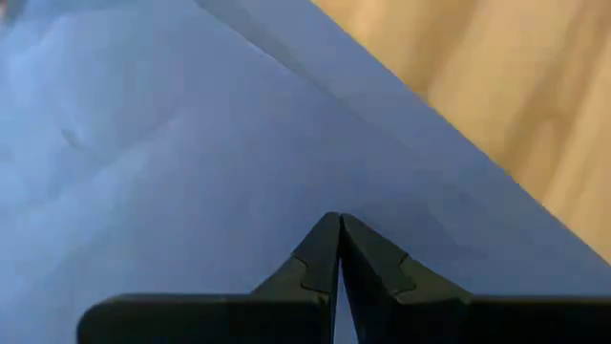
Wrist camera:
| depth to the surface at (344, 242) | 8.9 centimetres. |
| depth of the surface at (215, 175) | 10.3 centimetres. |
| the surface at (219, 118) → the surface at (215, 175) length | 1.9 centimetres. |
